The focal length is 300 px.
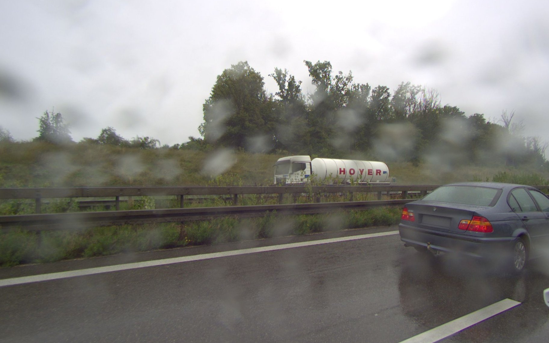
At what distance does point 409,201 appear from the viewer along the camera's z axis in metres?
4.95

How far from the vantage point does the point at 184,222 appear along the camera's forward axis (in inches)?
264

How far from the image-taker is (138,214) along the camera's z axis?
19.8ft

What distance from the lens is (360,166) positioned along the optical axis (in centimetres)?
2719

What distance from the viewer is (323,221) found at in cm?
820

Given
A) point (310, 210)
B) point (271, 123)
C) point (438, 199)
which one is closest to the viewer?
point (438, 199)

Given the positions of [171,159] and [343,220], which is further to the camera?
[171,159]

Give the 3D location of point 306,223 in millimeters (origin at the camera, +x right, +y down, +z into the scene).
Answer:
(853, 1325, 7814)

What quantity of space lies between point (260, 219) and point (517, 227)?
490 cm

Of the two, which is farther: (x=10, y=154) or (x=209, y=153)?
(x=209, y=153)

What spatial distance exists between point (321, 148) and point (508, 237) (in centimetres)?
4860

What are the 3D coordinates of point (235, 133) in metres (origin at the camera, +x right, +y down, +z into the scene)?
(-6.66, -6.22, 50.91)

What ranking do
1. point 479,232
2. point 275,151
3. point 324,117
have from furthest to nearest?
point 324,117
point 275,151
point 479,232

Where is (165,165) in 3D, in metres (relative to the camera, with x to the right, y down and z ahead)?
(-11.97, -0.62, 32.23)

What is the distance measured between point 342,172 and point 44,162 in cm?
2736

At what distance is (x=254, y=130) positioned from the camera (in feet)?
191

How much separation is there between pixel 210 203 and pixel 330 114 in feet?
200

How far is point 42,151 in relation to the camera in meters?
28.5

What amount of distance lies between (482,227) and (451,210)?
1.41ft

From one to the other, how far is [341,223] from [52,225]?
6806 mm

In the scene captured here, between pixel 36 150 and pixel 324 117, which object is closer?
pixel 36 150

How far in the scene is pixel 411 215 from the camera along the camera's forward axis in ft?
16.0

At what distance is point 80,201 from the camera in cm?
758
